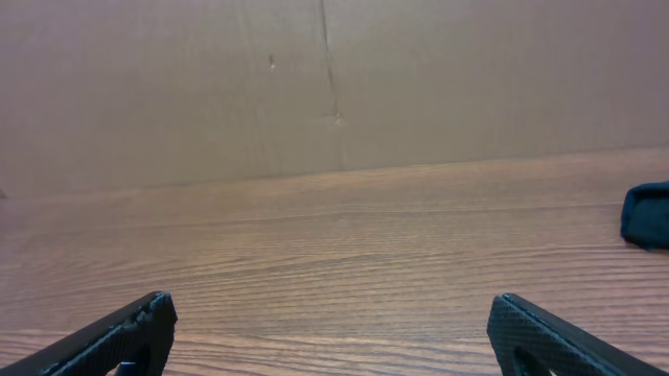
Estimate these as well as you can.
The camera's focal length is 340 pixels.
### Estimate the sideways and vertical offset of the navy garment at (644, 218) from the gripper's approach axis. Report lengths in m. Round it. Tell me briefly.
You'd move 0.32 meters to the right and 0.10 meters down.

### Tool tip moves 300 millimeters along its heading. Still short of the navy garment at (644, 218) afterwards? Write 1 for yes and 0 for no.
0

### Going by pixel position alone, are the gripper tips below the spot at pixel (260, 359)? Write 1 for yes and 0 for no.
0.

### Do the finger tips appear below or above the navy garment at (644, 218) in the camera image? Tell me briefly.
In the camera image, the finger tips are below the navy garment at (644, 218).

